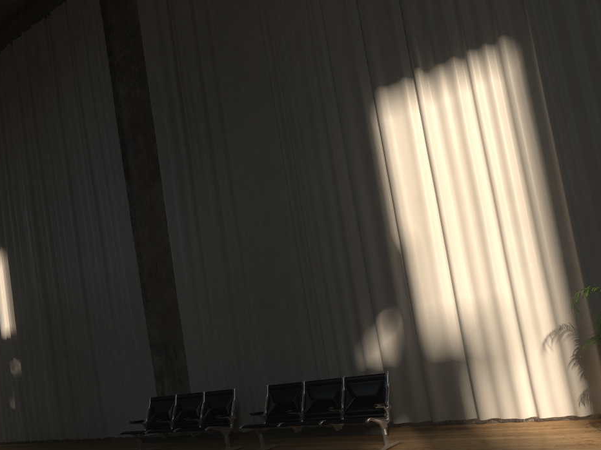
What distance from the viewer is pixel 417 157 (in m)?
7.32

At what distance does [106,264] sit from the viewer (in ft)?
34.9

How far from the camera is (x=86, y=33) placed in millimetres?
11289

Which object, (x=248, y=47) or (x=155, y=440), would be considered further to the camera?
(x=248, y=47)

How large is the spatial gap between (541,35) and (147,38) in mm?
6574

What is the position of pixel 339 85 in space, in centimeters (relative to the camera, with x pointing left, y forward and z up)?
(-52, 802, 188)

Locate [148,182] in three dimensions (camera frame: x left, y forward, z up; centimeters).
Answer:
(273, 1034, 76)

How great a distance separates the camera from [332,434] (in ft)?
21.4

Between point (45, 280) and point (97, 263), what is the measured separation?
1.83m

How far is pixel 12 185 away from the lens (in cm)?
1248

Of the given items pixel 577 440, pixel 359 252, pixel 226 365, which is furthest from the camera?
pixel 226 365

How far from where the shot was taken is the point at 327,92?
8165 millimetres

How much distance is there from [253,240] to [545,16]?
4.73 m

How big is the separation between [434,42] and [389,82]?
710 mm

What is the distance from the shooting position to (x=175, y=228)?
31.7ft

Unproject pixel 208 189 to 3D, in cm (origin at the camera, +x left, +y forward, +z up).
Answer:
(149, 935, 56)

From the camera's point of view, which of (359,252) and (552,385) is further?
(359,252)

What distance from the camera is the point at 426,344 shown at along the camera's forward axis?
701 centimetres

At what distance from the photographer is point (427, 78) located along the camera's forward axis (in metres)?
7.39

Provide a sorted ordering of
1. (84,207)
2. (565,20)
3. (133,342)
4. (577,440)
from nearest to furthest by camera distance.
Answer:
(577,440), (565,20), (133,342), (84,207)

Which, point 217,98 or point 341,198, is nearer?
point 341,198

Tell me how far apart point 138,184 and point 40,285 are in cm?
339

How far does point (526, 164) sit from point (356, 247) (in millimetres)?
2364
